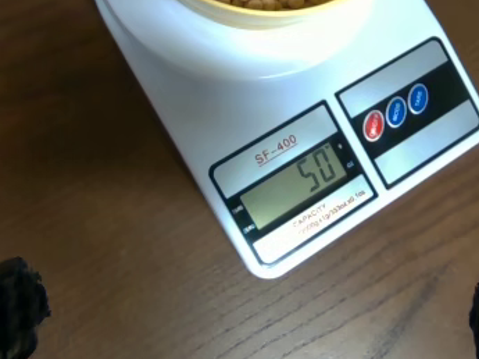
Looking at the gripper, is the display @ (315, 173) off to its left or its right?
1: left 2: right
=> 2
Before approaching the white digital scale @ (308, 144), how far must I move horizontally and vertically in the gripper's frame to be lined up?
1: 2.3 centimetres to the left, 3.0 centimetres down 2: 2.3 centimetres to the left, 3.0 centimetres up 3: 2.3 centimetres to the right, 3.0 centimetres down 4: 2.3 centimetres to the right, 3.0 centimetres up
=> 3
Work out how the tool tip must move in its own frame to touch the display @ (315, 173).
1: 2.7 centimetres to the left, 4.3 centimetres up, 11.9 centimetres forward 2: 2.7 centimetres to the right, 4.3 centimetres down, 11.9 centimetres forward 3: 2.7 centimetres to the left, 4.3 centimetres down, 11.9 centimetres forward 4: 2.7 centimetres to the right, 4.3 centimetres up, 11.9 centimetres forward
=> 2
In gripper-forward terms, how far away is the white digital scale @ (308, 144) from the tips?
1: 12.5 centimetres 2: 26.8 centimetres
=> 1
